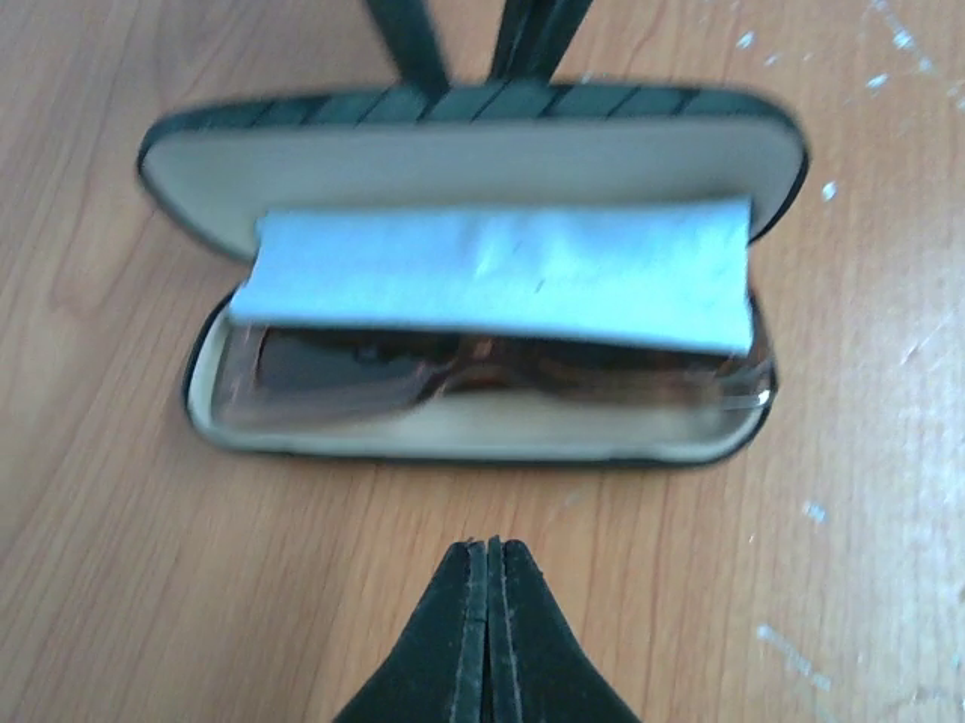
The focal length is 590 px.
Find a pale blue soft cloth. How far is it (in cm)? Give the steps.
Location: (628, 274)
Opposite edges: (251, 276), (747, 276)
Size in the image = 747 - 251 = 496 px
True size ≈ 12.7 cm
Distance = focal length · true size / size in the image = 590 · 12.7 / 496 = 15.1 cm
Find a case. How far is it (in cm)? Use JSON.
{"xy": [517, 136], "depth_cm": 13.0}
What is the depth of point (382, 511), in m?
0.174
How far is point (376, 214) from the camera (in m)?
0.159
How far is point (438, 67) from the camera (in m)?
0.146
